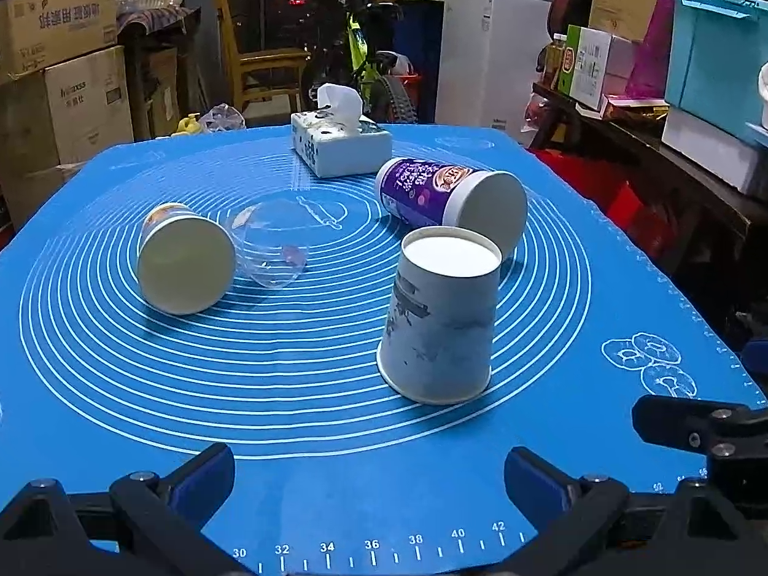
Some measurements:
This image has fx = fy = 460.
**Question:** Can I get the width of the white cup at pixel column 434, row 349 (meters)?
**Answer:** 0.054 meters

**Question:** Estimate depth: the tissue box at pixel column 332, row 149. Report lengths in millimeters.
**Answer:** 465 millimeters

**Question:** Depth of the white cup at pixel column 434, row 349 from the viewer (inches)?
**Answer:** 9.0 inches

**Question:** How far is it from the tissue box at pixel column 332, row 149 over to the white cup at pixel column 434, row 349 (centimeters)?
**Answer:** 32.7 centimeters

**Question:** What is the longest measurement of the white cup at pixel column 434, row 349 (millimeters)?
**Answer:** 96 millimeters

